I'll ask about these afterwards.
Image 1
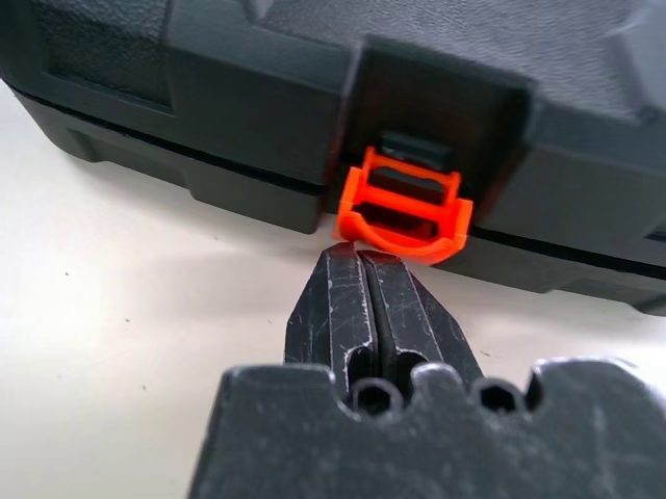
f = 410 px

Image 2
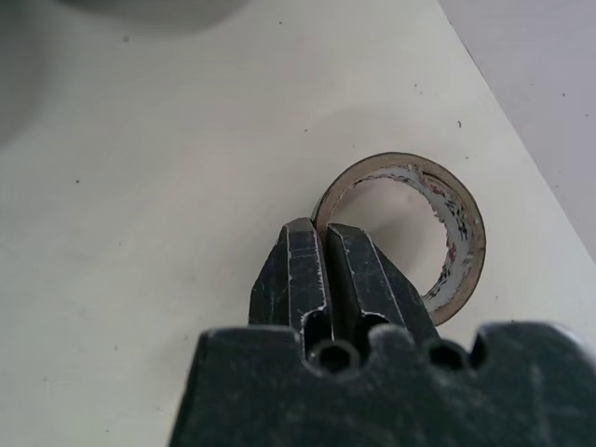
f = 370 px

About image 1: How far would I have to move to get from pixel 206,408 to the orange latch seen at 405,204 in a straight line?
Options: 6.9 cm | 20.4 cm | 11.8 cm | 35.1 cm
6.9 cm

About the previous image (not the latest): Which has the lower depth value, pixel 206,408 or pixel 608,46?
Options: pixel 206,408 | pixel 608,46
pixel 608,46

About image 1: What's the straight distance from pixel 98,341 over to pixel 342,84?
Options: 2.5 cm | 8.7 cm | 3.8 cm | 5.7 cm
8.7 cm

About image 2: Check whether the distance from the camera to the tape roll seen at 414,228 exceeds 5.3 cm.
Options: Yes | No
Yes

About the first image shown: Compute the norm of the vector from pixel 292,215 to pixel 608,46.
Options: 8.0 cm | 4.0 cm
8.0 cm

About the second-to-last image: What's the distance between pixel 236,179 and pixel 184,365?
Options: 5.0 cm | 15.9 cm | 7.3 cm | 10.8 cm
5.0 cm

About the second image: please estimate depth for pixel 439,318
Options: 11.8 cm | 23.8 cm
11.8 cm

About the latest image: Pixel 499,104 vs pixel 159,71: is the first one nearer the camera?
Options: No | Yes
No

